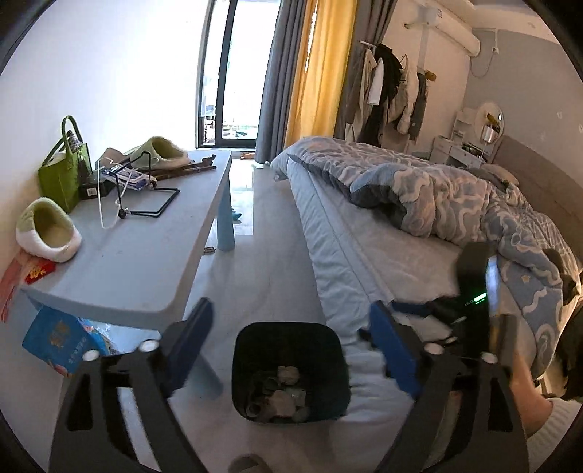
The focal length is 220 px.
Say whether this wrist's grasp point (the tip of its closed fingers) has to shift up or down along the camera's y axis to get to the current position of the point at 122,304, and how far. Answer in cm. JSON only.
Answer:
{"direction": "down", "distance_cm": 5.2}

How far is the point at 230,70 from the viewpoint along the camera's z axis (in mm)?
1683

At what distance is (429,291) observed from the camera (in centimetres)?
34.6

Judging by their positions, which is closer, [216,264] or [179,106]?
[216,264]

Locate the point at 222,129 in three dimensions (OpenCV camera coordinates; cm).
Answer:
(-70.9, -118.6, 208.1)

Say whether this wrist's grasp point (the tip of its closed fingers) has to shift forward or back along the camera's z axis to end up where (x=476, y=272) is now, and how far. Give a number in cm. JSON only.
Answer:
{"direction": "back", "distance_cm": 2.0}

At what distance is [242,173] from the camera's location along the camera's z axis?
180.4 centimetres

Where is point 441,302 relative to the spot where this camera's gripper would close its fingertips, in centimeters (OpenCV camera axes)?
(18.1, 3.8, 8.5)

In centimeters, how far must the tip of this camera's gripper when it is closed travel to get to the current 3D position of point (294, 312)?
71.4

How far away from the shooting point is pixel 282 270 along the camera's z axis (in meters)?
0.973

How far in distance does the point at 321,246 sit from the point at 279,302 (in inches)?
12.26

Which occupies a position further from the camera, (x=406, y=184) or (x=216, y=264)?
(x=216, y=264)

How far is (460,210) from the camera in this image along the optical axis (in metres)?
0.485

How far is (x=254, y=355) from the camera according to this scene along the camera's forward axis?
53.4 cm

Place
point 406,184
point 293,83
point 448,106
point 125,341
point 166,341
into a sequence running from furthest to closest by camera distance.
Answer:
point 448,106 → point 293,83 → point 125,341 → point 406,184 → point 166,341

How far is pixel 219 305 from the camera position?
784mm

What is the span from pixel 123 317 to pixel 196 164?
20.47 inches

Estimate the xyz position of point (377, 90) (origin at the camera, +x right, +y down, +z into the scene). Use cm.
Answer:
(72.4, -124.8, 143.1)

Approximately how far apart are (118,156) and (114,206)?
0.288 meters

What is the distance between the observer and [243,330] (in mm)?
431

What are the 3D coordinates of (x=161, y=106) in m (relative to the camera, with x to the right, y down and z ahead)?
(-0.813, -0.857, 1.060)

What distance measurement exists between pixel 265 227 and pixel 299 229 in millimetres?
190

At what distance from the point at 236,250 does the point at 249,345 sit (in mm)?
621

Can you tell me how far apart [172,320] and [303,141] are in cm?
99.6

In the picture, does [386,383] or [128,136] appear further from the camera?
[128,136]

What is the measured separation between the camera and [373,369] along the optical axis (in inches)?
12.57

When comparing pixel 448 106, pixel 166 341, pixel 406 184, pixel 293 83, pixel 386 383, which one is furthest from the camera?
pixel 448 106
